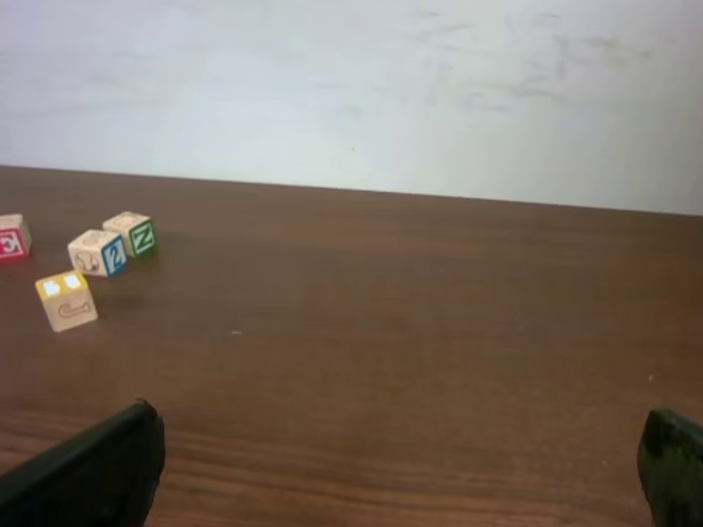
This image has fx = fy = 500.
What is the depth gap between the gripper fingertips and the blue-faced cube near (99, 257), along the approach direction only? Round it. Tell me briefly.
It's 30 cm.
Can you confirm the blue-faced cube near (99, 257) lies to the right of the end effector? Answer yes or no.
no
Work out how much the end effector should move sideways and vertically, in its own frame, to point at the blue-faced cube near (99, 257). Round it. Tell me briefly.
Move 26 cm left and 11 cm down.
